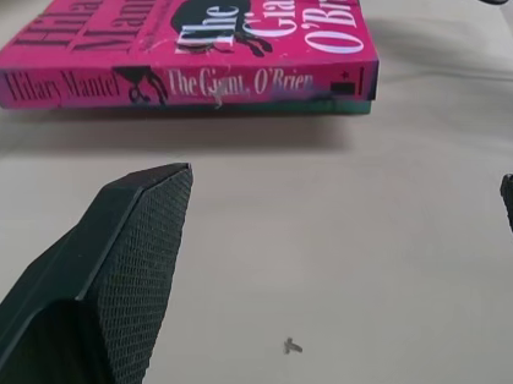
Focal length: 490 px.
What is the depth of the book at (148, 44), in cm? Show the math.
Physical size ≈ 22.7 cm
Edge pixels: (7, 44), (372, 44)
Size in pixels = 372 − 7 = 365 px
Depth = focal length × physical size / size in pixels = 490 × 22.7 / 365 = 30.5 cm
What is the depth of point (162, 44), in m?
0.295
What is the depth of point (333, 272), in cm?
22.2
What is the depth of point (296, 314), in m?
0.204
